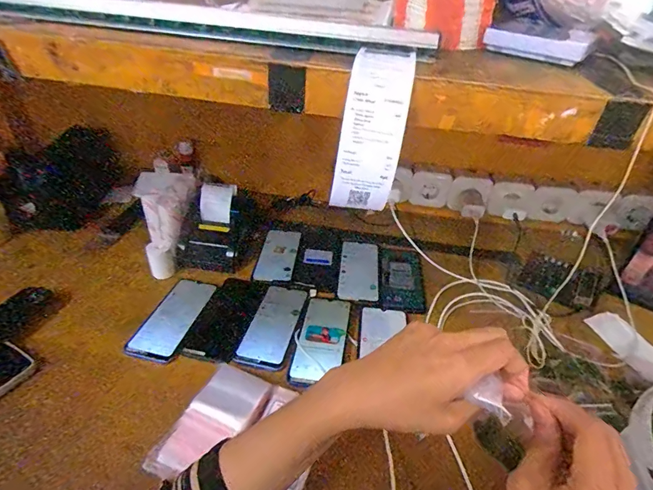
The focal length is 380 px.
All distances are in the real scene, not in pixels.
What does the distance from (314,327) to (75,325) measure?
37.3cm

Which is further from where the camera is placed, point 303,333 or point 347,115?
point 303,333

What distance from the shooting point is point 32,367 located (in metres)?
0.512

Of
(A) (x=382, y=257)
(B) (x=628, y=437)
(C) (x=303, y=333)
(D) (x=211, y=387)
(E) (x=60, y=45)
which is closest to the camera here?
(B) (x=628, y=437)

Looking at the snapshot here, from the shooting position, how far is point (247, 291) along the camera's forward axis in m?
0.660

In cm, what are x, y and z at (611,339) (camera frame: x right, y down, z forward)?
(46.1, 15.3, 61.6)

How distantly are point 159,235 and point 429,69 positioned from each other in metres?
0.543

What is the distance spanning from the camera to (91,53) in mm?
384

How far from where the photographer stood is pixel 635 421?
1.033 ft

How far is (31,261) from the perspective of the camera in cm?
70.9

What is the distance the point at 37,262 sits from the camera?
2.303 feet

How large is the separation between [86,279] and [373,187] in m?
0.549

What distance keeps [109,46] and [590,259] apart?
82.2 cm

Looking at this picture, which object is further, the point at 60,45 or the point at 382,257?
the point at 382,257

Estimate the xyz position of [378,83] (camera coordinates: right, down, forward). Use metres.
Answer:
(0.047, -0.144, 0.340)

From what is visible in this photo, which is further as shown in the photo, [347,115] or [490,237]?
[490,237]

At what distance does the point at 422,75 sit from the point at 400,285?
1.334 feet

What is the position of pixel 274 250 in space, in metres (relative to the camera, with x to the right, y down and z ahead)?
(-0.098, 0.011, 0.726)

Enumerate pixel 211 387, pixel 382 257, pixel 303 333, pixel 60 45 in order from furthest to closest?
pixel 382 257
pixel 303 333
pixel 211 387
pixel 60 45

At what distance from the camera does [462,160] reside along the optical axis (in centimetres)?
77.2

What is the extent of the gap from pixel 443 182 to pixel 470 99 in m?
0.474

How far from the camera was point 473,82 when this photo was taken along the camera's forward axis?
0.333m

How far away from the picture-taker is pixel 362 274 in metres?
0.695
